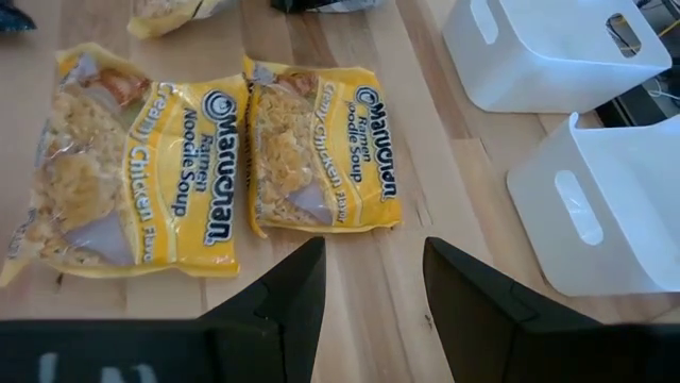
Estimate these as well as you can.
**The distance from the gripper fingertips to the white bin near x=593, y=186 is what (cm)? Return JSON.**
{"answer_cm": 21.0}

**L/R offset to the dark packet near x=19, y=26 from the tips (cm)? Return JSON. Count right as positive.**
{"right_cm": -23.8}

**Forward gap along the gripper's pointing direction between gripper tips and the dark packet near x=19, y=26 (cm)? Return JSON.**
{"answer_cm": 16.7}

